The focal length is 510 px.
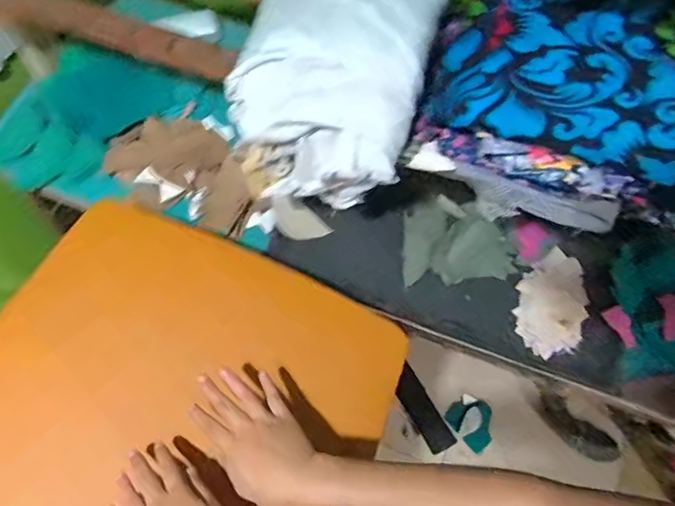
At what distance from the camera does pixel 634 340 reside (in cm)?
80.2

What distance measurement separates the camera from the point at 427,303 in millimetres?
789

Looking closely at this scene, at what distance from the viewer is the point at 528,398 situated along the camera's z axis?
1332 millimetres

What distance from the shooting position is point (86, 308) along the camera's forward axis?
2.456ft

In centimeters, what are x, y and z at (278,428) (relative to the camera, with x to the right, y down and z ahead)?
(-5.7, 16.7, 48.6)

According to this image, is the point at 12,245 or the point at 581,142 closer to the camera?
the point at 581,142

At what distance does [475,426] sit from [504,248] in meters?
0.687

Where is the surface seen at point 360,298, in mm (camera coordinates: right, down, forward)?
(33, 69, 791)

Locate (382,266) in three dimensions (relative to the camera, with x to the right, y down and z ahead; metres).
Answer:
(0.067, 0.021, 0.798)

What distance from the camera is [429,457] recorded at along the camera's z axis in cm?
129.1

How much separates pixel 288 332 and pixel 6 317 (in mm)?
407

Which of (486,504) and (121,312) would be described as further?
(121,312)

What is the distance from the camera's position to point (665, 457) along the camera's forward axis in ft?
4.410

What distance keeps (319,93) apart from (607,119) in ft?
0.824

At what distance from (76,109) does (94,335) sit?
1.246ft

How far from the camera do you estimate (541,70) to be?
0.487 m

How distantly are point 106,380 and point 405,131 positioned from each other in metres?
0.559

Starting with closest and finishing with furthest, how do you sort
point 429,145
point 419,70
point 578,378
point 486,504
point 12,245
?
1. point 486,504
2. point 419,70
3. point 429,145
4. point 578,378
5. point 12,245

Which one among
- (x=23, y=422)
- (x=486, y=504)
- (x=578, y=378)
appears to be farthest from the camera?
(x=578, y=378)

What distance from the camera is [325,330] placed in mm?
641

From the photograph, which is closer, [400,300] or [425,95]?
[425,95]

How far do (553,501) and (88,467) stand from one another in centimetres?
58.8

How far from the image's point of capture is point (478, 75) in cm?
49.4
